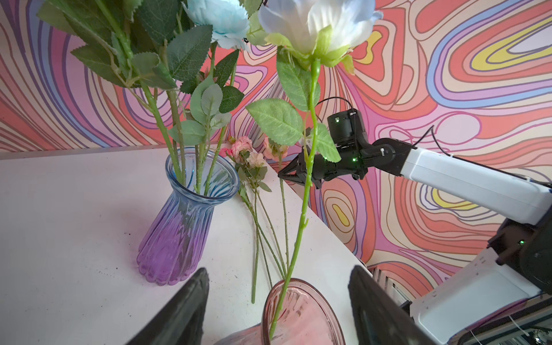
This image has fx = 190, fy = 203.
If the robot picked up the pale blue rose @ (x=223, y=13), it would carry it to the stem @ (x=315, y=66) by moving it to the right in the frame.
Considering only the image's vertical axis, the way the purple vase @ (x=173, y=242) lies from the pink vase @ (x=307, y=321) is up.
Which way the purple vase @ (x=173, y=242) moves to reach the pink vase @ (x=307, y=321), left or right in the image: right.
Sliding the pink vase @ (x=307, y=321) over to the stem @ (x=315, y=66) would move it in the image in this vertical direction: up.
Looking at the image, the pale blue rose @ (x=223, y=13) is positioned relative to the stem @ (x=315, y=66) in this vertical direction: up.
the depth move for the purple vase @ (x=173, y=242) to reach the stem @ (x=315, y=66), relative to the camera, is closer
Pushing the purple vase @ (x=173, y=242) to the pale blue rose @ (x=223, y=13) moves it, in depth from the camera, closer
